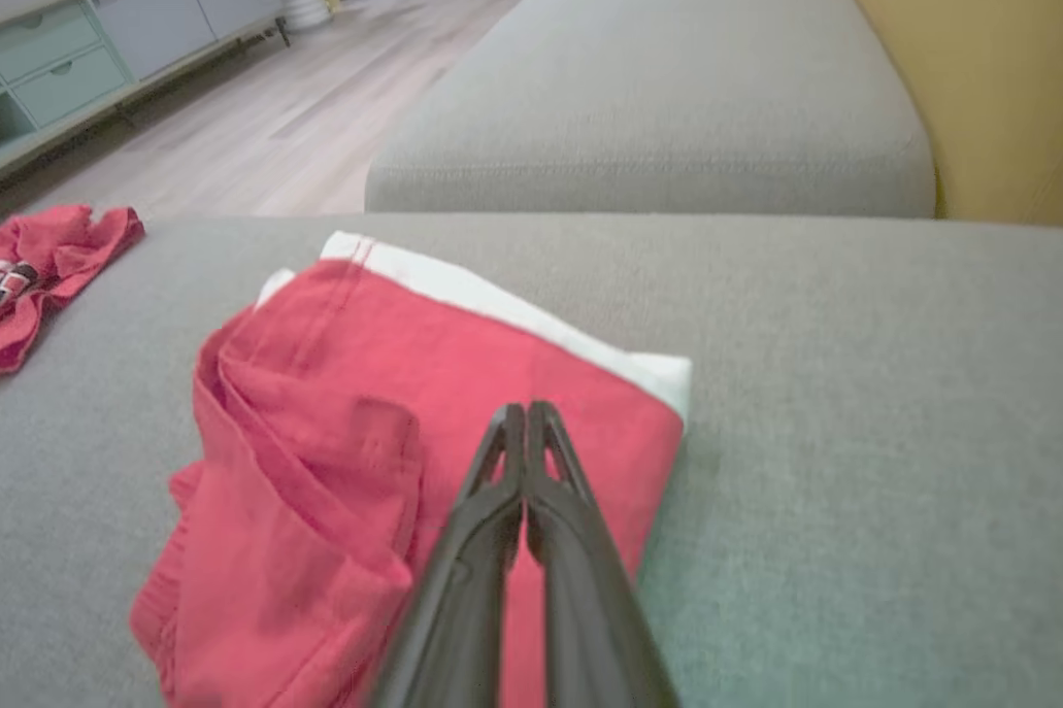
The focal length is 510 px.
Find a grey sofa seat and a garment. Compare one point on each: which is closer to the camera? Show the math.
Grey sofa seat: pixel (686, 88), depth ≈ 47.3 cm
Garment: pixel (360, 371), depth ≈ 17.4 cm
Compare the depths: 17.4 < 47.3
Answer: garment
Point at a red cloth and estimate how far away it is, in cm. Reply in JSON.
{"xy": [53, 242], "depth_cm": 37.5}
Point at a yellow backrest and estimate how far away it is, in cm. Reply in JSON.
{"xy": [1034, 46], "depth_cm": 32.0}
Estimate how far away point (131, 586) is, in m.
0.19
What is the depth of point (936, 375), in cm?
18.8
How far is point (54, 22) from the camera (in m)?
1.66
